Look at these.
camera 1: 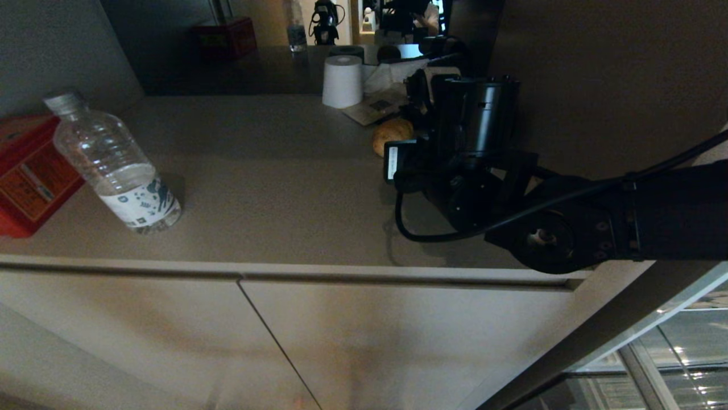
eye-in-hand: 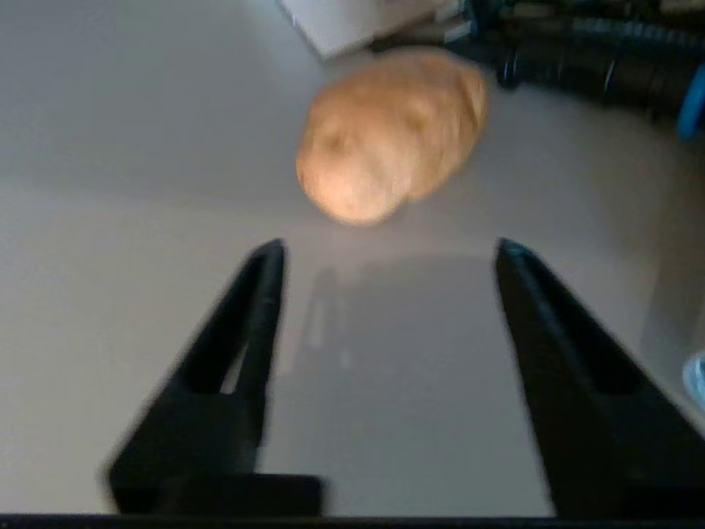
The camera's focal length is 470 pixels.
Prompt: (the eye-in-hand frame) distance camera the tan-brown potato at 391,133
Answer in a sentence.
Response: It's roughly 18.1cm from the lens.

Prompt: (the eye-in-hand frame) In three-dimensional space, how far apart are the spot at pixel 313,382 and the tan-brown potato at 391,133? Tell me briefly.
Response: Approximately 9.8cm.

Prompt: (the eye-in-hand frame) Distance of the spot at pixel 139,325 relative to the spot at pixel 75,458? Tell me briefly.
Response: Estimated: 5.3cm.

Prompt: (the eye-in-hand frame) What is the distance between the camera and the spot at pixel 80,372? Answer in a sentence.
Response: It's 18.4cm away.

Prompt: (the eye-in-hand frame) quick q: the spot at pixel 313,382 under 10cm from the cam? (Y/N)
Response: N

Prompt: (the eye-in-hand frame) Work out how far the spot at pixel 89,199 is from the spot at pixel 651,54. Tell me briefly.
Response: Roughly 27.2cm.

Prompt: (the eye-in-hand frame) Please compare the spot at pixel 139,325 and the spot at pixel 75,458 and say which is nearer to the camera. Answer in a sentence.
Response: The spot at pixel 75,458 is the nearer one.

